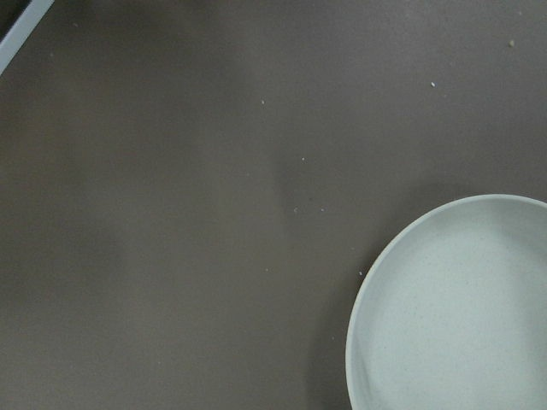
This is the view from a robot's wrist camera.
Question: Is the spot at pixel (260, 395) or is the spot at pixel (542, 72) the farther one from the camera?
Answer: The spot at pixel (542, 72).

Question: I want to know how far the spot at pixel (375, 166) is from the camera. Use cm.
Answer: 26.9cm.

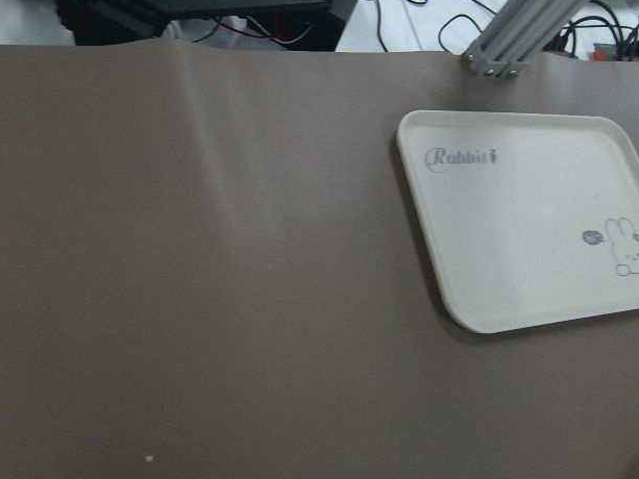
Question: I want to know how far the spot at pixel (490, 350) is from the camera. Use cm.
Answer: 41.5cm.

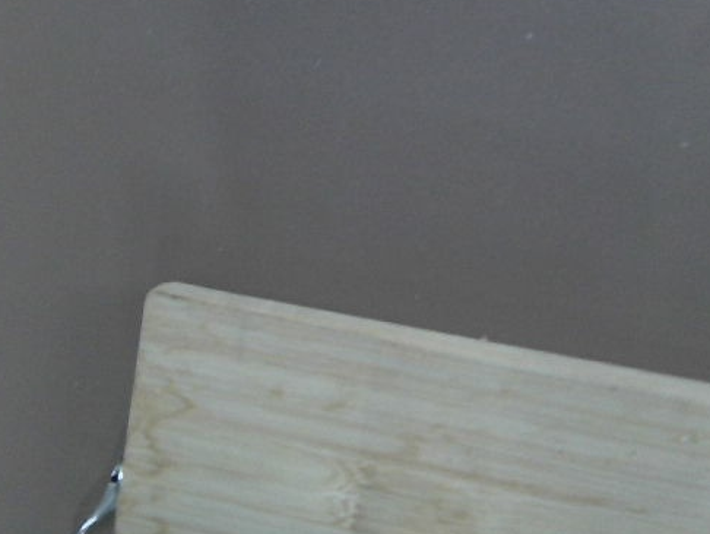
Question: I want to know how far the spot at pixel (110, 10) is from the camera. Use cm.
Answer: 22.2cm.

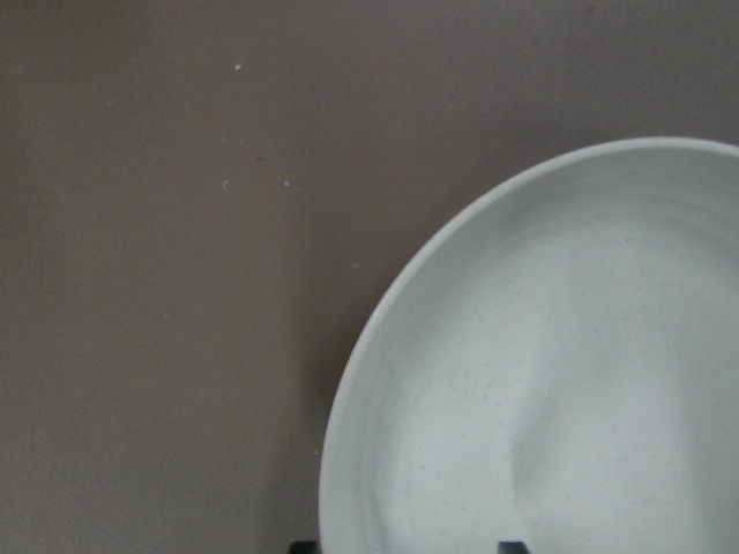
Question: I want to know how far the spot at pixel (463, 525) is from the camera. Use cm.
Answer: 16.4cm.

